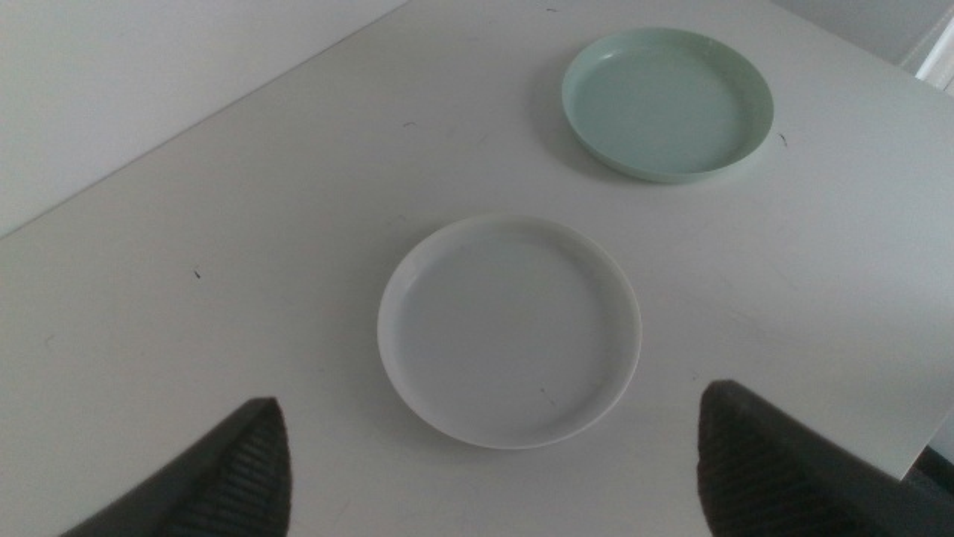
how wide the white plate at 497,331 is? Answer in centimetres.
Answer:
About 19.2 centimetres.
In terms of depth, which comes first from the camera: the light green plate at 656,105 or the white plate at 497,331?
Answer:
The white plate.
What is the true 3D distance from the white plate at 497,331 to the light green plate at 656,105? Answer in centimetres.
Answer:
About 30.6 centimetres.
